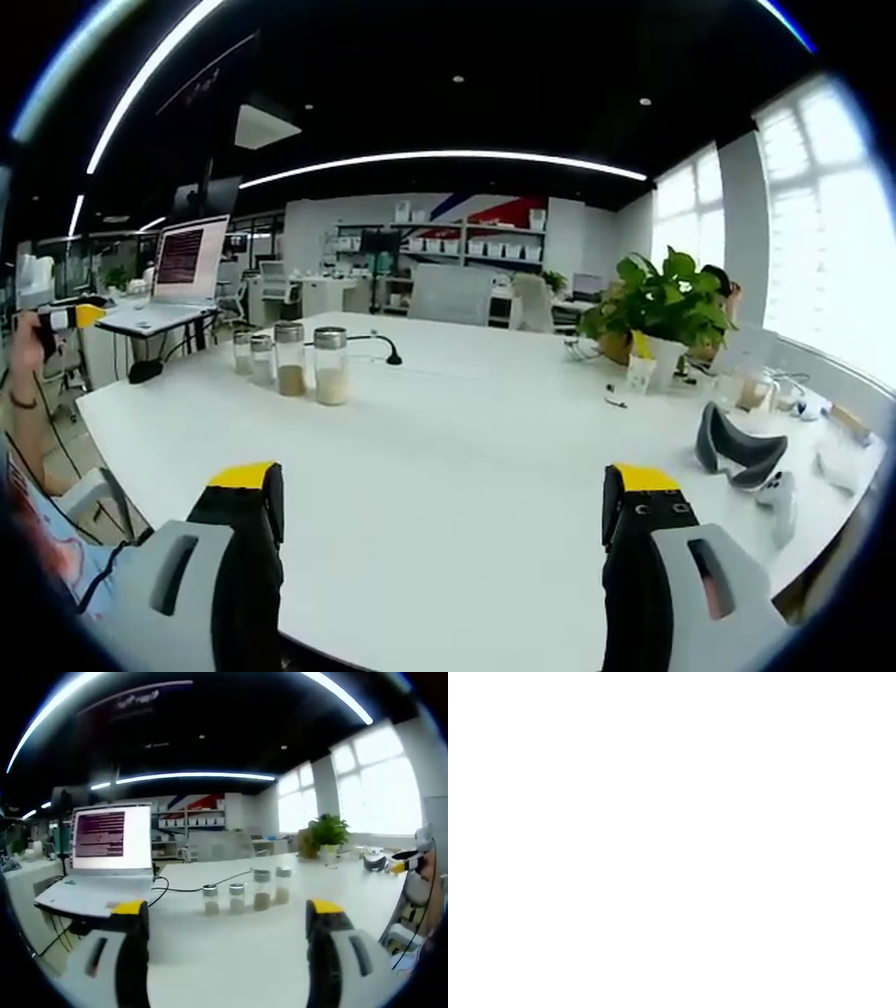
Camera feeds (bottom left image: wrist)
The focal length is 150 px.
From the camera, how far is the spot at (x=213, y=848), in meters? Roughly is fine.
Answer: Roughly 1.65 meters.
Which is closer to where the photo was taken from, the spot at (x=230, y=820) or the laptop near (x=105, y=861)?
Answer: The laptop near (x=105, y=861).
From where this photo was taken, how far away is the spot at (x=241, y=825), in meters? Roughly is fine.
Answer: Roughly 5.36 meters.
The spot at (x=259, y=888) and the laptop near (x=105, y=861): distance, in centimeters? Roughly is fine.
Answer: Roughly 51 centimeters.
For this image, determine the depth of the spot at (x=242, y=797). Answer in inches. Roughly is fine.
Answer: Roughly 215 inches.
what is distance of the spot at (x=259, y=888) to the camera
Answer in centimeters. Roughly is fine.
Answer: Roughly 42 centimeters.
